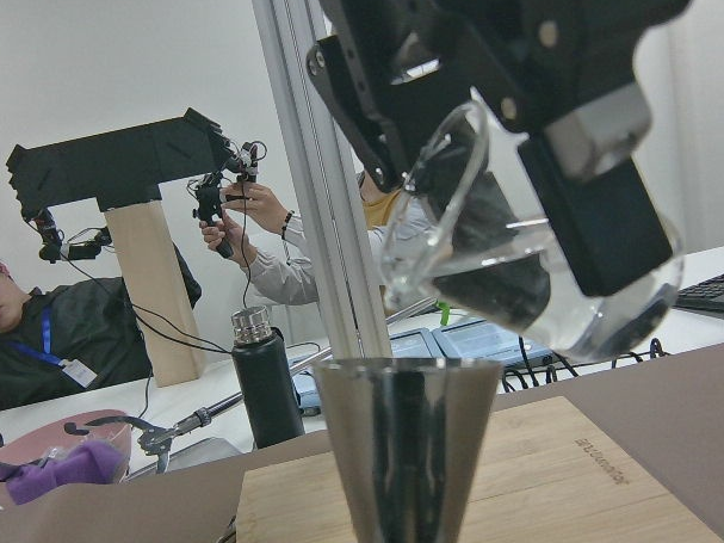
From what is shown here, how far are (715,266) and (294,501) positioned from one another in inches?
44.51

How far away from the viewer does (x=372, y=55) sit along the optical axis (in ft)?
0.553

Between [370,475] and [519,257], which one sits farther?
[519,257]

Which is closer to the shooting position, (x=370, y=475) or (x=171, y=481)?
(x=370, y=475)

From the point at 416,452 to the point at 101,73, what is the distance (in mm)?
2565

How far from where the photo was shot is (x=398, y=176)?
0.196m

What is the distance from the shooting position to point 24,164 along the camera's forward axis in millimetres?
1110

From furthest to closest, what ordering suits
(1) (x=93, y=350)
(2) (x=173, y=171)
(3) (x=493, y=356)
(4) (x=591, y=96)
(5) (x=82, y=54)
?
1. (5) (x=82, y=54)
2. (1) (x=93, y=350)
3. (2) (x=173, y=171)
4. (3) (x=493, y=356)
5. (4) (x=591, y=96)

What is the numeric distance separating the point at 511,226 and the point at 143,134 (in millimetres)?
1109

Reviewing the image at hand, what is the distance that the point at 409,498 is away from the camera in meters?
0.118

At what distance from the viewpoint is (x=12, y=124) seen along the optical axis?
2.275 m

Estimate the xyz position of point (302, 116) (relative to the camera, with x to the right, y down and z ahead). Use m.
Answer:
(-0.057, -0.148, 0.532)

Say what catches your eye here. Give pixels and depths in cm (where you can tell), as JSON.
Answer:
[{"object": "black bottle", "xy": [261, 376], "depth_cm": 72.9}, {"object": "aluminium post", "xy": [327, 228], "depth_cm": 55.0}, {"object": "grey steel jigger", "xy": [409, 456], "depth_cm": 11.7}, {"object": "clear glass", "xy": [530, 240]}]

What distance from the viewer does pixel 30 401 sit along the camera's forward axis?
132.0 cm

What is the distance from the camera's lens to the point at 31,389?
1.322 metres

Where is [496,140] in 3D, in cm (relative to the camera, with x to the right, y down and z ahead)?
(3.3, -3.2, 13.8)

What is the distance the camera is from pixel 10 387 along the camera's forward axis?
1318 millimetres

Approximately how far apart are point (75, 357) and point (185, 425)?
753 millimetres
